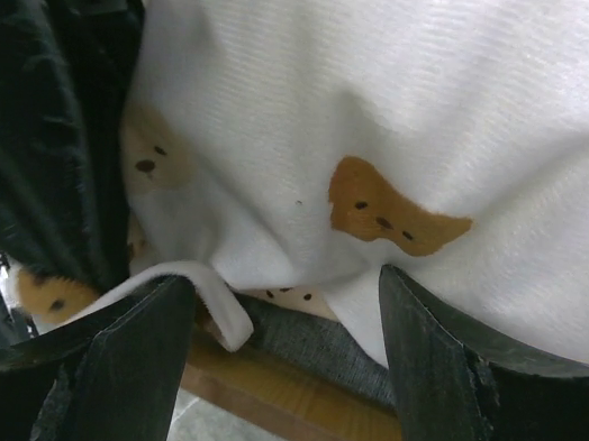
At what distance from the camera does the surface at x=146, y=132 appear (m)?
Somewhere near 0.117m.

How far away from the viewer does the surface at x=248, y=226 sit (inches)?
Close to 4.8in.

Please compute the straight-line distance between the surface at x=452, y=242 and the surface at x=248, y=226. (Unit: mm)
My estimate is 53mm.

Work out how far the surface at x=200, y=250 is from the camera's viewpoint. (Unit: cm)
The surface at x=200, y=250 sits about 14.0cm away.

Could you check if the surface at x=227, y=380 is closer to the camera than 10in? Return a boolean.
true

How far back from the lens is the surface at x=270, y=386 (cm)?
16.1cm.

